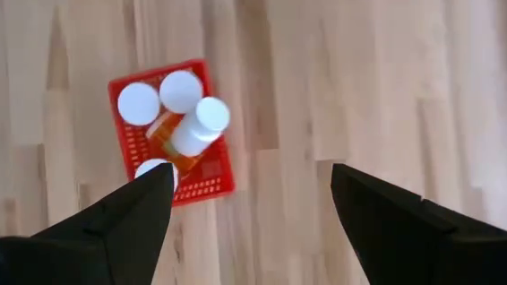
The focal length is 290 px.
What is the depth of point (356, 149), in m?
0.37
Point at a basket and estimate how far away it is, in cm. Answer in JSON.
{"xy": [207, 185], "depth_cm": 32.7}
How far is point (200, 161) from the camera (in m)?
0.34
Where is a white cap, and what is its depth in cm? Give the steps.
Position in the image: (139, 101)
Opposite edges: (138, 82), (138, 125)
Apparent span = 125 − 82 = 43 px
Actual span ≈ 4.5 cm
Depth = focal length × actual span ÷ apparent span = 290 × 4.5 ÷ 43 = 30.3 cm
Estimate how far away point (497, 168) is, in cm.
36.1
